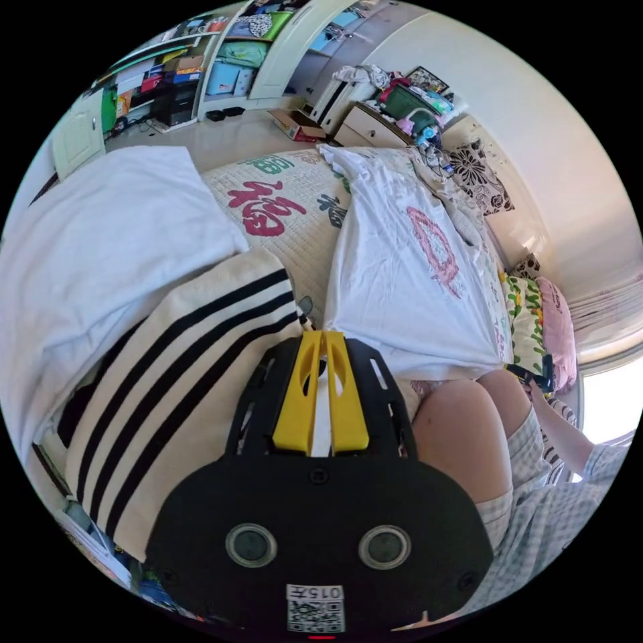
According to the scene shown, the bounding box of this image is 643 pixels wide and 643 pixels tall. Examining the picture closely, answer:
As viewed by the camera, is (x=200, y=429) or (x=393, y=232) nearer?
(x=200, y=429)

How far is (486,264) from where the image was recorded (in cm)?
73.2

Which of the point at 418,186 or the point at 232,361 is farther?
the point at 418,186

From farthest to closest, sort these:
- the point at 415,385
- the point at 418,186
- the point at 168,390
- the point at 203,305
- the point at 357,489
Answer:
the point at 418,186 → the point at 415,385 → the point at 203,305 → the point at 168,390 → the point at 357,489

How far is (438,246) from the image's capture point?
440 millimetres

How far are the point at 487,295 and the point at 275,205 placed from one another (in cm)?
83.9

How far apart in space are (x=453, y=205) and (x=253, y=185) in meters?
0.784

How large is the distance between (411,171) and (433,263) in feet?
1.865

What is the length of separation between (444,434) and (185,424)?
0.917 ft

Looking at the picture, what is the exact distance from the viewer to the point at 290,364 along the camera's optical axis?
0.303 feet

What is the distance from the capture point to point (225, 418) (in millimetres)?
86

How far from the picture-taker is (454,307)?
39.6 centimetres

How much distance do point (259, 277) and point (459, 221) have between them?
86.1 cm

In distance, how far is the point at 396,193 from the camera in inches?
16.35

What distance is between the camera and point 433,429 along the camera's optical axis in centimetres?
21.9

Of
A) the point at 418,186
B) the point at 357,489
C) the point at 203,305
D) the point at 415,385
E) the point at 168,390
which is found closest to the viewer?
the point at 357,489

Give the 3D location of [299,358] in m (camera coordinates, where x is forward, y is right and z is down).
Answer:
(0.098, -0.014, 0.016)

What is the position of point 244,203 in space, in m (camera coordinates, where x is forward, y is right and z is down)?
(0.216, -0.112, -0.174)

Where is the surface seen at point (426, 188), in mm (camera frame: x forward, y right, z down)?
(598, 435, -590)

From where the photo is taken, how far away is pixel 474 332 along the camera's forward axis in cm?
43.0

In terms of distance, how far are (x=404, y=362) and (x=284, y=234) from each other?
0.833 ft

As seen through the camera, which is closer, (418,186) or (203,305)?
(203,305)

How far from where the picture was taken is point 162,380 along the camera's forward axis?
0.241 ft
